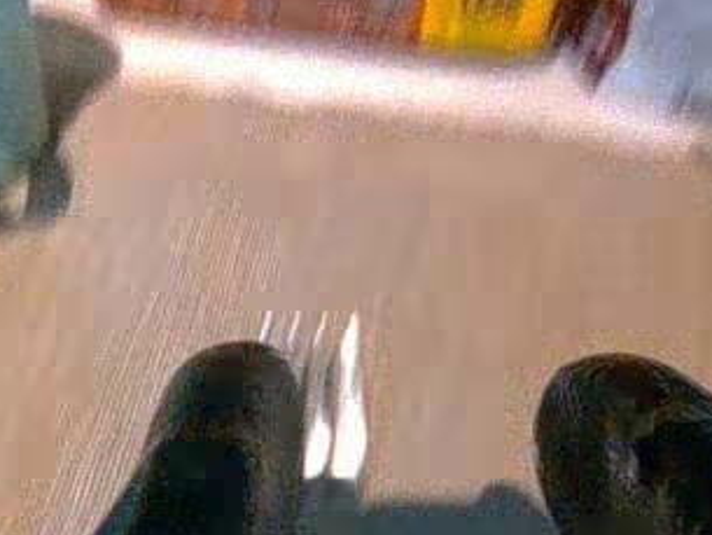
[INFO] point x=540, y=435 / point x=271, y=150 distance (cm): 20.1
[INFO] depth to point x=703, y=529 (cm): 6.8
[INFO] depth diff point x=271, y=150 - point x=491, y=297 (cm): 4.6
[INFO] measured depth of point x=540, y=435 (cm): 10.3
